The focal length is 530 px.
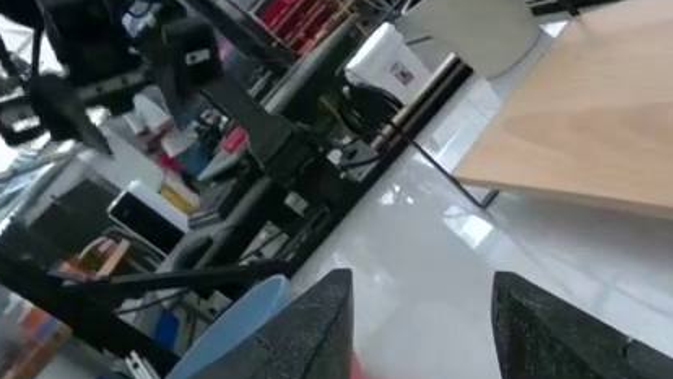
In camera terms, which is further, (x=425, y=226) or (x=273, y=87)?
(x=273, y=87)

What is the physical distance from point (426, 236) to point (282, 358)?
1.562 ft

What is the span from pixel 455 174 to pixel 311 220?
1.307ft

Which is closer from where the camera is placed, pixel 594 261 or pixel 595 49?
pixel 594 261

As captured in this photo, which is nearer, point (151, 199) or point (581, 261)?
point (581, 261)

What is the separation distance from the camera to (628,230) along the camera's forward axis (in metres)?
0.316

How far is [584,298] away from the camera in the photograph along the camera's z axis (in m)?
0.308

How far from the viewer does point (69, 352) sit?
2157 mm

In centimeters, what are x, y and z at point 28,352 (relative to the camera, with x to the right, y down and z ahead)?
(-122.1, 64.8, 215.5)

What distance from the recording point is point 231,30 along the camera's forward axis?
119.7 centimetres

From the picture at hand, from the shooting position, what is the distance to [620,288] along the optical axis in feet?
0.954

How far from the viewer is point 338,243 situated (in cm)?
73.5

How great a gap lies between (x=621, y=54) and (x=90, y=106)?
415mm

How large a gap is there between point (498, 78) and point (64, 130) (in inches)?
19.45

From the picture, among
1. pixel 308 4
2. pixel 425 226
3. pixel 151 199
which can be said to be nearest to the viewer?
pixel 425 226

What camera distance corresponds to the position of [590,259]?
1.069 ft

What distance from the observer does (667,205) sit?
0.795 feet

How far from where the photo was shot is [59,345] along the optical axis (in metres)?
2.133

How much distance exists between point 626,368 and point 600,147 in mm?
291

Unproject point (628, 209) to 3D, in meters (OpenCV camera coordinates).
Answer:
(0.157, 0.010, 0.271)

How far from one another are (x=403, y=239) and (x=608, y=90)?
0.902 ft

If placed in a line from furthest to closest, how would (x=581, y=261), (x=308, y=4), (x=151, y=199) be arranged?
(x=308, y=4)
(x=151, y=199)
(x=581, y=261)

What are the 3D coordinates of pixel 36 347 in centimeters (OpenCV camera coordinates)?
(-117.5, 62.2, 212.9)
